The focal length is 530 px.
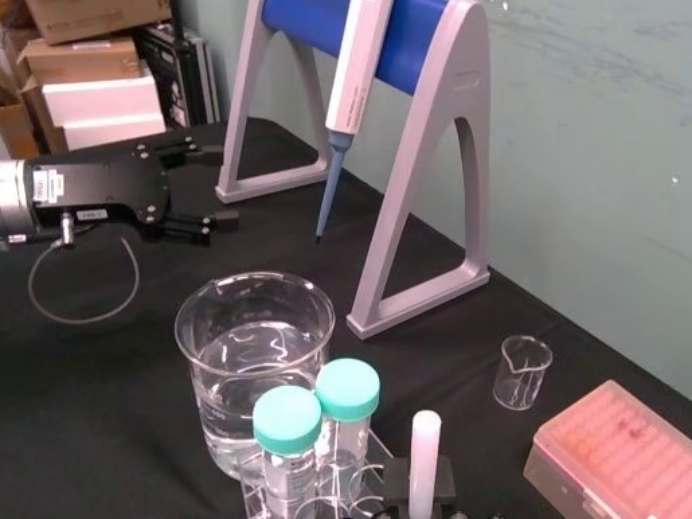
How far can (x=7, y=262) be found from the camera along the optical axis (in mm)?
555

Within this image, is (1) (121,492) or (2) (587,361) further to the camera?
(2) (587,361)

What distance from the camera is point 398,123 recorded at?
1039 millimetres

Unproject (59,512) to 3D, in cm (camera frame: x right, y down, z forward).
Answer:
(-18.3, 16.2, 34.2)

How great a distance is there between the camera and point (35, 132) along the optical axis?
2.018m

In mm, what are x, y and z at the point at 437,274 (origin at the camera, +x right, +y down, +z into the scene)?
(98, 17, 558)

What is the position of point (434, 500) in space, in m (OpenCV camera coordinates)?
(0.025, 0.069, 0.146)

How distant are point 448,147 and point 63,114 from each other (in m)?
1.228

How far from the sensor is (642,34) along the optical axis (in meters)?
0.610

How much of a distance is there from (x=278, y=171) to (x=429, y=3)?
1.272ft

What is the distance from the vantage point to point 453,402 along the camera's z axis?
42.0 centimetres

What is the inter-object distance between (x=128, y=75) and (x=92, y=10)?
200 mm

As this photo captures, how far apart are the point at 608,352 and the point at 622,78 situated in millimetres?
374

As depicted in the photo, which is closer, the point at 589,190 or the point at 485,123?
the point at 485,123

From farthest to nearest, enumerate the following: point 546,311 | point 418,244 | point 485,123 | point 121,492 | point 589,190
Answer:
point 589,190
point 418,244
point 546,311
point 485,123
point 121,492

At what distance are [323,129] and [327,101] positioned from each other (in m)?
0.511

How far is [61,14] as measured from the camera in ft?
5.269

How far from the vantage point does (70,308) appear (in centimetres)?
50.1

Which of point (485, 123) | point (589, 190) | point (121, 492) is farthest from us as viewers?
point (589, 190)

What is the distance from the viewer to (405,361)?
0.456 metres

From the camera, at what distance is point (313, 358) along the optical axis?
11.80 inches

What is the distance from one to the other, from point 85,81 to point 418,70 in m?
1.535

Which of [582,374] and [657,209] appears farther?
[657,209]
